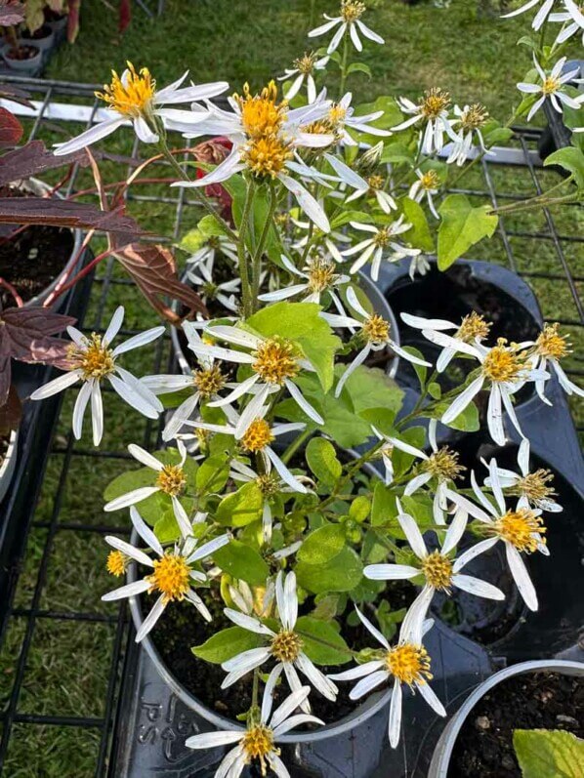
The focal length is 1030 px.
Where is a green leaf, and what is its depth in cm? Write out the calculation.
Location: (301, 333)
Endpoints: (267, 307), (333, 359)
Apparent size = √((333 - 267)² + (359 - 307)²) = 84 px
Real size ≈ 2.4 cm
Distance = focal length · real size / apparent size = 1030 · 2.4 / 84 = 29.4 cm
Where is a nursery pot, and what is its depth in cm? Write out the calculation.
Location: (365, 287)
Endpoints: (172, 344), (393, 312)
Apparent size = √((393 - 172)² + (344 - 312)²) = 223 px
Real size ≈ 10.4 cm
Distance = focal length · real size / apparent size = 1030 · 10.4 / 223 = 48.0 cm
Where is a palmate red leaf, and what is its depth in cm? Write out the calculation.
Location: (158, 278)
Endpoints: (127, 246), (204, 314)
Apparent size = √((204 - 127)² + (314 - 246)²) = 103 px
Real size ≈ 4.1 cm
Distance = focal length · real size / apparent size = 1030 · 4.1 / 103 = 41.0 cm
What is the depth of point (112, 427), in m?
0.653
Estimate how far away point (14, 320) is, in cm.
36.8
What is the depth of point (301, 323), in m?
0.284
